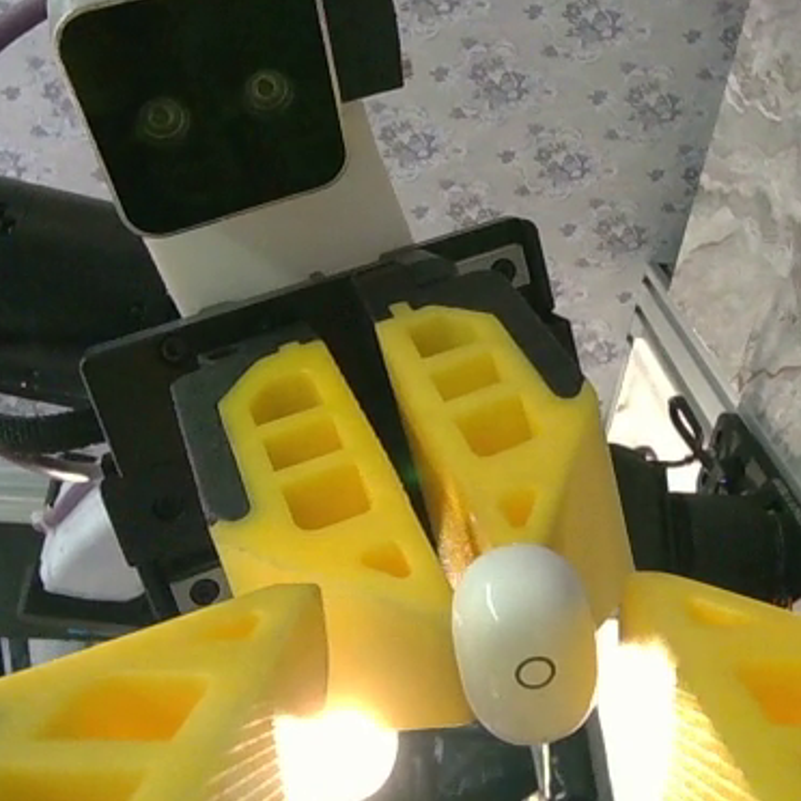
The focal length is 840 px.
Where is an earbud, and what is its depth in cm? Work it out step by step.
Position in the image: (520, 608)
Edges: (524, 545), (524, 743)
Apparent span = 743 − 545 = 198 px
Actual span ≈ 2.0 cm
Distance = focal length × actual span / apparent span = 840 × 2.0 / 198 = 8.5 cm
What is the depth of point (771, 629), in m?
0.076
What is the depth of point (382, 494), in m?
0.113
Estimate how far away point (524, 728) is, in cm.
8.6
